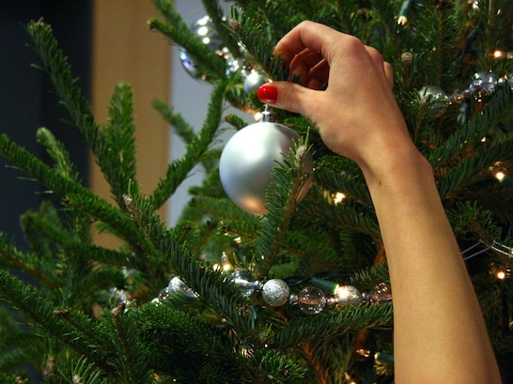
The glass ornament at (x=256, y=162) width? about 7.1cm
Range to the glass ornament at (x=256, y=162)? about 70.3cm
